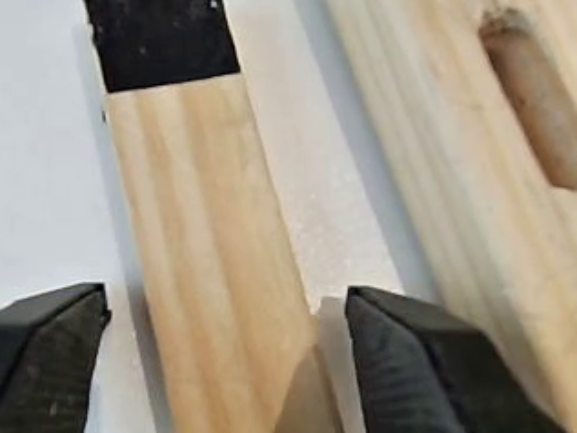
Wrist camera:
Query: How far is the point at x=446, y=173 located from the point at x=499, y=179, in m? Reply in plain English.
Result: It comes to 0.009 m.
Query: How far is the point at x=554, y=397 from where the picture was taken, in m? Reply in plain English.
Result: 0.092 m, roughly.
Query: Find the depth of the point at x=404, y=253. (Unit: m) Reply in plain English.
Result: The point at x=404, y=253 sits about 0.123 m away.
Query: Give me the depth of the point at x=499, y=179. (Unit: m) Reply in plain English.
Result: That's 0.103 m.
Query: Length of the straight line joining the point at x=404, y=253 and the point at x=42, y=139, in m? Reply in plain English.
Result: I get 0.082 m.
